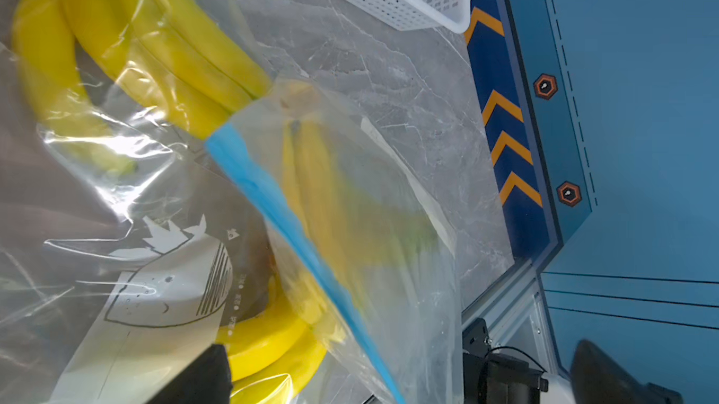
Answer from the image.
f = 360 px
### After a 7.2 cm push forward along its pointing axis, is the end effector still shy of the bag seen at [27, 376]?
yes

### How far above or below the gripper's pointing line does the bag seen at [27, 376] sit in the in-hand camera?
down by 14.3 cm

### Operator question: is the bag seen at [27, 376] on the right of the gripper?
no

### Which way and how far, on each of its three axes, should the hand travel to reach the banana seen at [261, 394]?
left by 10.3 cm, down by 17.0 cm, forward by 9.7 cm

